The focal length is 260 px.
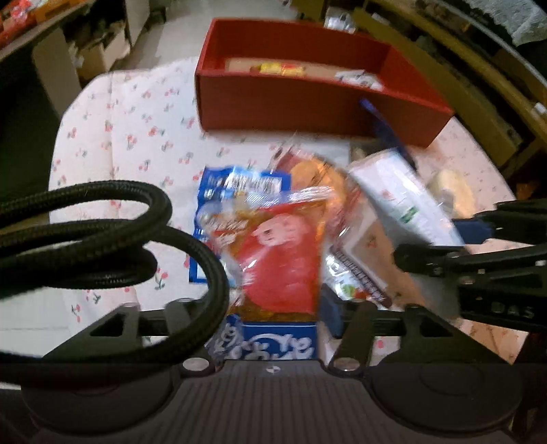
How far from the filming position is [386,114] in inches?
9.11

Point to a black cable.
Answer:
(120, 236)

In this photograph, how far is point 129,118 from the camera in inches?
9.19

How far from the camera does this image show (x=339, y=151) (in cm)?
24.8

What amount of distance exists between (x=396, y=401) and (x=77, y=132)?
322 millimetres

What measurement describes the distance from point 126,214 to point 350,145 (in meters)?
0.229

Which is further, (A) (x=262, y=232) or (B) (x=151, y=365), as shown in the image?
(A) (x=262, y=232)

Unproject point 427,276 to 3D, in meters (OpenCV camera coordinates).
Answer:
(0.086, 0.026, 0.124)

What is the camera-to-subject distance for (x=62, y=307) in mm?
138

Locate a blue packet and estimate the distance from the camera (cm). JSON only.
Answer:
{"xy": [239, 184], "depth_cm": 18.1}

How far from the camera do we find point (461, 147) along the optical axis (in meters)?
0.309

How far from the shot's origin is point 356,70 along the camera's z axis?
0.345m

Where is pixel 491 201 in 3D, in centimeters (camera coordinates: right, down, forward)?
(31.4, -4.2, 26.8)

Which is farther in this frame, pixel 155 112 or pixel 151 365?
pixel 155 112

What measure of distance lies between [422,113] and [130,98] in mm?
343

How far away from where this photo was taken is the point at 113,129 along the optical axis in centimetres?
22.4

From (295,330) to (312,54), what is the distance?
14.97 inches

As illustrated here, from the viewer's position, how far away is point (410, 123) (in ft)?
0.790

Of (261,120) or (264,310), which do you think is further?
(261,120)

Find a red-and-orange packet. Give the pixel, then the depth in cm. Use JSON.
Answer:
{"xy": [280, 260], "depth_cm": 13.2}
